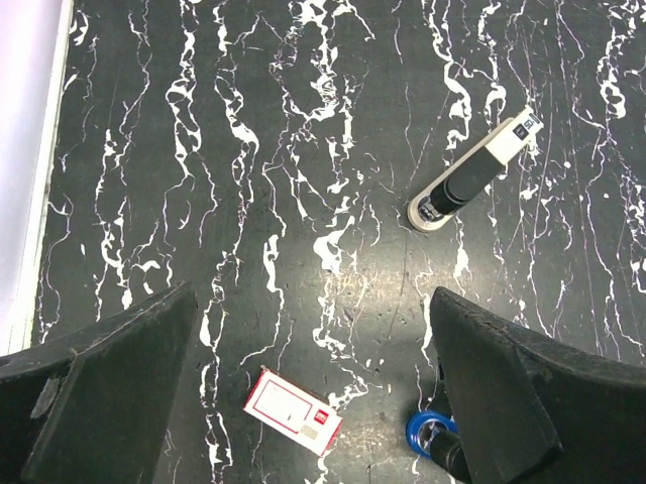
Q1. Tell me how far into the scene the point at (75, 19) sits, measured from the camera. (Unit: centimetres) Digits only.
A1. 39.5

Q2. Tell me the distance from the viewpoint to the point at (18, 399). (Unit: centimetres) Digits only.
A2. 6.2

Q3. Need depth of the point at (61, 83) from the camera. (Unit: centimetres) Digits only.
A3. 38.1

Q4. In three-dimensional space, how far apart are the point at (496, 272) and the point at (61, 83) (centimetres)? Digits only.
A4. 45.7

